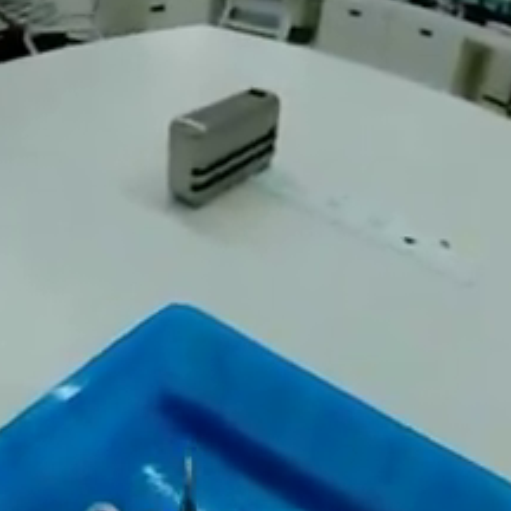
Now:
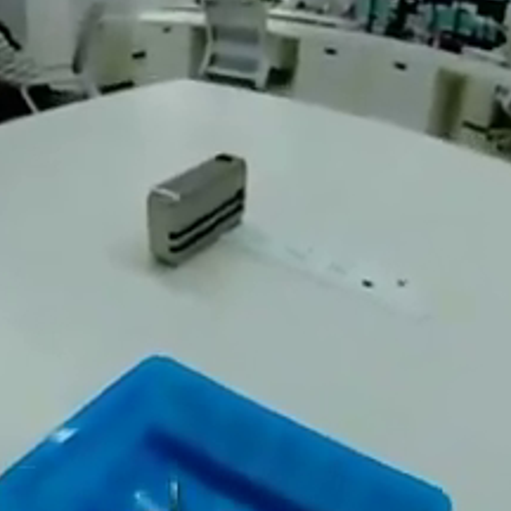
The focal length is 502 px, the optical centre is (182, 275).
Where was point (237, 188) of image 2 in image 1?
[269, 125]
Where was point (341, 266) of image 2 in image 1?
[379, 219]
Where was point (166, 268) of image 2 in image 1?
[187, 208]
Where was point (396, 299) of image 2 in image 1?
[436, 260]
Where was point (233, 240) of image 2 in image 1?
[261, 183]
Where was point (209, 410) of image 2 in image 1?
[239, 370]
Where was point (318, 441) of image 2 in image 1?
[372, 415]
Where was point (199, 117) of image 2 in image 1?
[224, 57]
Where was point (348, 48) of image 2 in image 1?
[373, 11]
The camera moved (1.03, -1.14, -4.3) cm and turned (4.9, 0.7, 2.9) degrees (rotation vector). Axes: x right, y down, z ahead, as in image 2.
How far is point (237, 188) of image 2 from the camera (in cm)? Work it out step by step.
Match in image 1: (269, 125)
Lens distortion: too large to triangulate
Depth by eye: about 45.9 cm
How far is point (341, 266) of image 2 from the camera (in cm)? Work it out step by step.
Match in image 1: (379, 219)
Lens distortion: too large to triangulate
Depth by eye: about 43.3 cm
